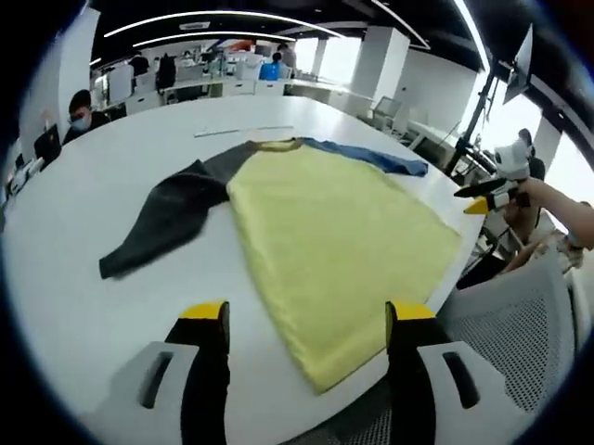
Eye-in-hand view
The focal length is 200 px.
(1) Now determine: the point at column 303, row 321 or the dark grey sleeve at pixel column 163, row 222, which is farther from the camera? Reply in plain English.
Solution: The dark grey sleeve at pixel column 163, row 222 is farther.
(2) 100 mm: is the garment at pixel column 324, row 233 farther than that from the camera? Return a boolean.
Solution: true
(3) What is the true 3D distance from the dark grey sleeve at pixel column 163, row 222 to the garment at pixel column 324, row 233? Reply in plain English.
Solution: 207 mm
(4) Depth estimate for the point at column 390, row 101, please. Reply in plain English.
Solution: Approximately 2756 mm.
